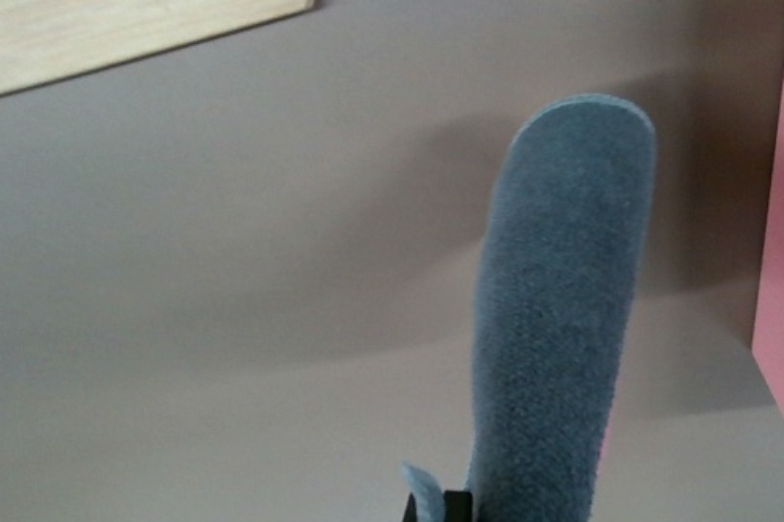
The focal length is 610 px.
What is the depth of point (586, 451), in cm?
16.1
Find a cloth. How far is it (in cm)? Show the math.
Position in the image: (562, 320)
Endpoints: (475, 322), (622, 349)
Size in the image = √((622 − 475)² + (349 − 322)²) = 149 px
Actual size ≈ 4.5 cm
Distance = focal length × actual size / size in the image = 610 × 4.5 / 149 = 18.4 cm
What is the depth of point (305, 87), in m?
0.343
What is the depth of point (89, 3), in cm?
31.2
